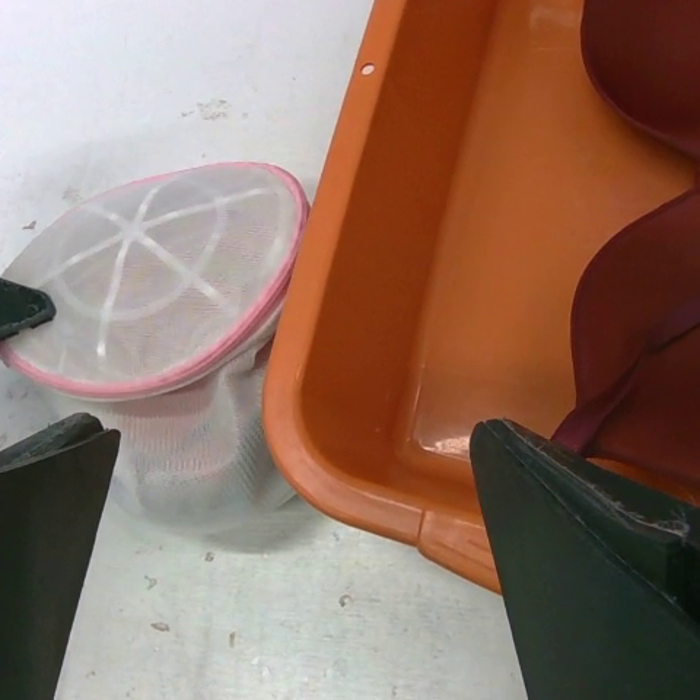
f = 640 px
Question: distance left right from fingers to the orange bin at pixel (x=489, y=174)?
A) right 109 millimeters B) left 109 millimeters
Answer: A

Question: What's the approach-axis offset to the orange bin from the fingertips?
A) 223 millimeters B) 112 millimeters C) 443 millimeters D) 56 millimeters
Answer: A

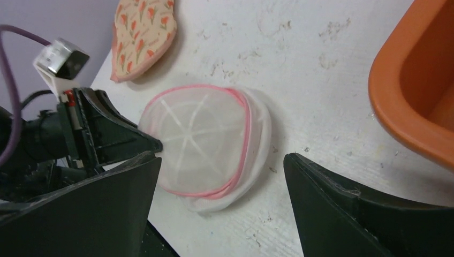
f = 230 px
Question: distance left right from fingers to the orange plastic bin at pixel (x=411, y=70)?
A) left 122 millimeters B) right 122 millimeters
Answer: B

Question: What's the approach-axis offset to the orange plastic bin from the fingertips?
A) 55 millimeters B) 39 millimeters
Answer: B

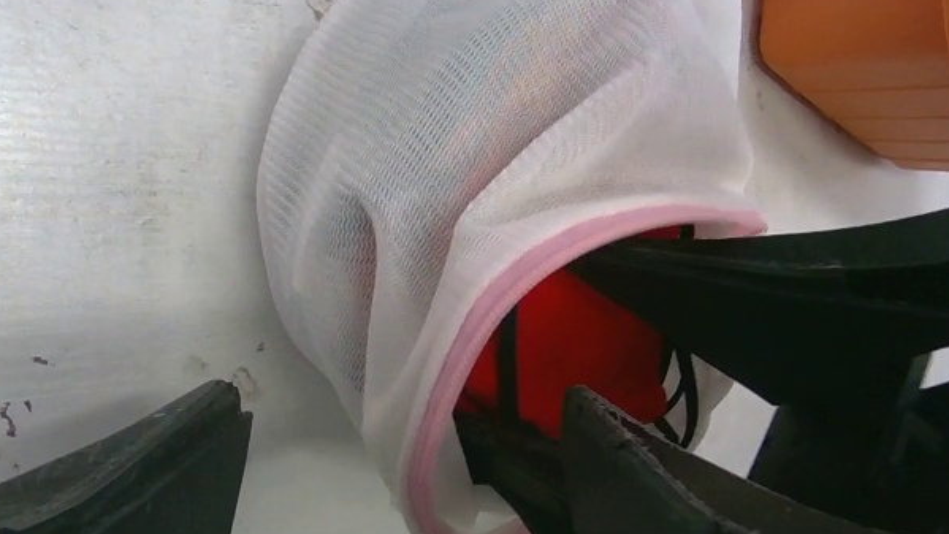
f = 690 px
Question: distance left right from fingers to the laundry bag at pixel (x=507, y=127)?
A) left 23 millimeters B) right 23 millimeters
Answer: B

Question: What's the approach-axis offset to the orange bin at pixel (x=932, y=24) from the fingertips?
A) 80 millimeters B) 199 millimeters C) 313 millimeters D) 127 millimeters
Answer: B

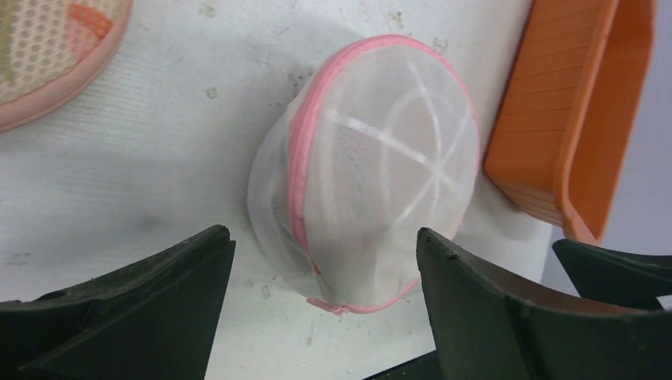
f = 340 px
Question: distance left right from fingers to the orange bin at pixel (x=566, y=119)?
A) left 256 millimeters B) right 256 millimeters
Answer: B

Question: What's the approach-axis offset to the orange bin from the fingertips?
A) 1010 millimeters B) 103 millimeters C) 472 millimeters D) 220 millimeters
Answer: D

